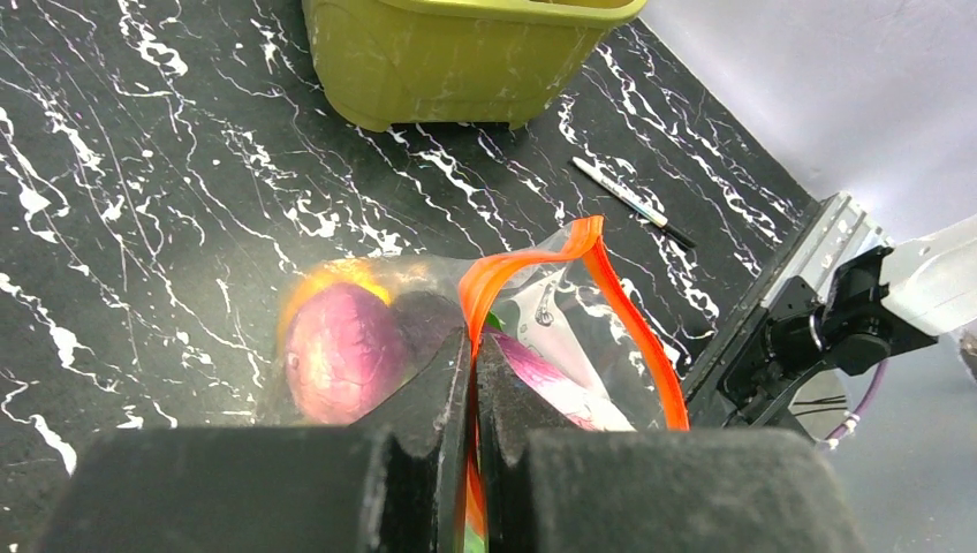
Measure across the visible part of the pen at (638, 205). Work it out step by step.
True size ≈ 16.2 cm
Opposite edges: (574, 158), (694, 246)
Apparent size = √((694 − 574)² + (246 − 158)²) = 149 px
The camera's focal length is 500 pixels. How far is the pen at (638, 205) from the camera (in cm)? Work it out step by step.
Depth = focal length × true size ÷ apparent size = 500 × 16.2 ÷ 149 = 54.4 cm
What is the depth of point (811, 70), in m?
0.603
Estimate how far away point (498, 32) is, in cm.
35.8
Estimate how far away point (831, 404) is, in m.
0.527
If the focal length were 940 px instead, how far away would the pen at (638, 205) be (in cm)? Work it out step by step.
Depth = focal length × true size ÷ apparent size = 940 × 16.2 ÷ 149 = 102.2 cm
